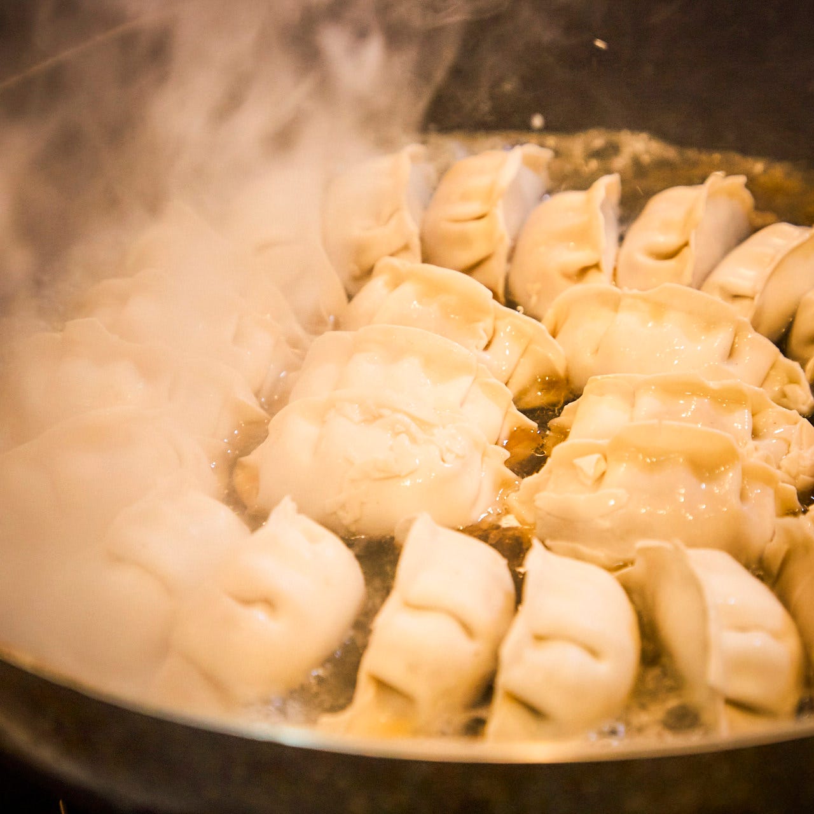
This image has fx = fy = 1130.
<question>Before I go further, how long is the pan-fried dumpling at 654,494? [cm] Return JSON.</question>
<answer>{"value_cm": 8.3}</answer>
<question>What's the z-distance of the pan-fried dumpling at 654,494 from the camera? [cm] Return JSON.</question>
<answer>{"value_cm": 32.8}</answer>
